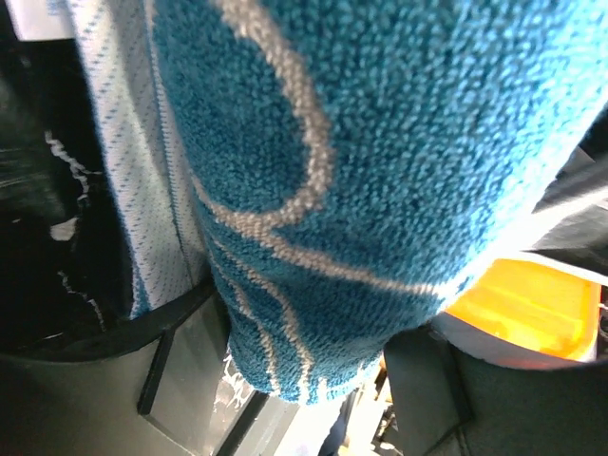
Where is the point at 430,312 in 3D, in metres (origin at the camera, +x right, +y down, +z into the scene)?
(0.029, 0.019, 0.085)

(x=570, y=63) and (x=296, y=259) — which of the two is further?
(x=296, y=259)

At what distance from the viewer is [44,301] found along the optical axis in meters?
0.090

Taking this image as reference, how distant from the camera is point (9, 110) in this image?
0.227ft

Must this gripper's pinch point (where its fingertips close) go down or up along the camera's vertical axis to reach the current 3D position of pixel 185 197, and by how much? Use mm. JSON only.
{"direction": "up", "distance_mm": 28}

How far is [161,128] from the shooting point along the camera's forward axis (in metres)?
0.088

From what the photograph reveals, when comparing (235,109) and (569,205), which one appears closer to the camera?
(235,109)

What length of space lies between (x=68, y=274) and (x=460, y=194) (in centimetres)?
9.3

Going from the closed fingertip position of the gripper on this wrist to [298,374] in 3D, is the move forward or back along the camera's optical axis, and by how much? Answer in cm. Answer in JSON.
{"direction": "back", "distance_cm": 3.8}

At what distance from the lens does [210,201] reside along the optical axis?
3.06 inches

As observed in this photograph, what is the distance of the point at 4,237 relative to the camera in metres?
0.077

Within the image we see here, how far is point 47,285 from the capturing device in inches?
3.50

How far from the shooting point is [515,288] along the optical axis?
75.8cm

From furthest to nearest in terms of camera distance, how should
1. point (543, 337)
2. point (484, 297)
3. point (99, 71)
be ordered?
point (484, 297)
point (543, 337)
point (99, 71)

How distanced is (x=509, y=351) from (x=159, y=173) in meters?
0.088

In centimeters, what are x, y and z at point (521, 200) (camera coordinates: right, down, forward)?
(3.8, -0.5, 6.5)

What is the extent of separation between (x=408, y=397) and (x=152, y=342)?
0.068 meters

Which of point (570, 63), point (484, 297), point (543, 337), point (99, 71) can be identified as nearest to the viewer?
point (570, 63)

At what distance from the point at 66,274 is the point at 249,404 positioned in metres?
0.229

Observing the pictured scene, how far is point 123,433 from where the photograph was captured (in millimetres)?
66

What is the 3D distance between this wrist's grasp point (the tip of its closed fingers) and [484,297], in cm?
71.8

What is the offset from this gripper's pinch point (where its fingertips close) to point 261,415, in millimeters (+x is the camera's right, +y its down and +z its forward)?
(-33, 127, 143)

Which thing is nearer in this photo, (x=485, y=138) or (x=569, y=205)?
(x=485, y=138)

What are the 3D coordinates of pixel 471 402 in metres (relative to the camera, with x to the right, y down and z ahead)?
(0.029, 0.029, 0.063)

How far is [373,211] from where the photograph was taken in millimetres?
65

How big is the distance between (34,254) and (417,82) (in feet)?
0.288

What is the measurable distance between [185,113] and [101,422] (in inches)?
2.15
